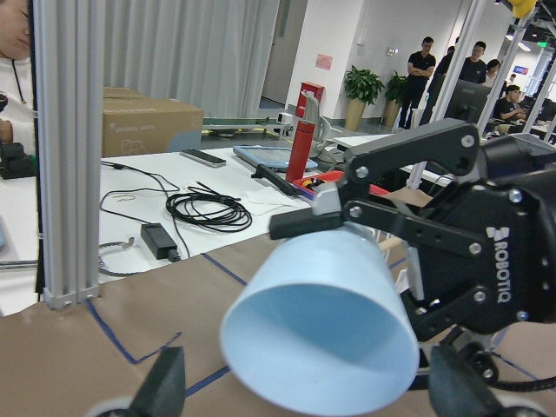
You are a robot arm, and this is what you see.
Operator: fingers to the white IKEA cup how far
Use centimetres.
Robot: 4.0 centimetres
